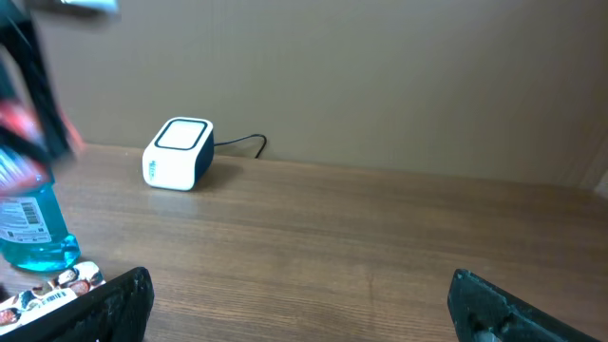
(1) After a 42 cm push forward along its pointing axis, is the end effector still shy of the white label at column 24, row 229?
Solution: no
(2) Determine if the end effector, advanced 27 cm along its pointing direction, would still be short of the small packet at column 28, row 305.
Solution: no
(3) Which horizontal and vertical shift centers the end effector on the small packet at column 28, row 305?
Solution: left by 24 cm, then down by 15 cm
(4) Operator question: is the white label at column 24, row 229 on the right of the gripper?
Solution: no
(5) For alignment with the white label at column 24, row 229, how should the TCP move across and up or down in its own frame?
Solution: left by 28 cm, then down by 11 cm
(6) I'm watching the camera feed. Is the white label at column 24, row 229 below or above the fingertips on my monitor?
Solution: above
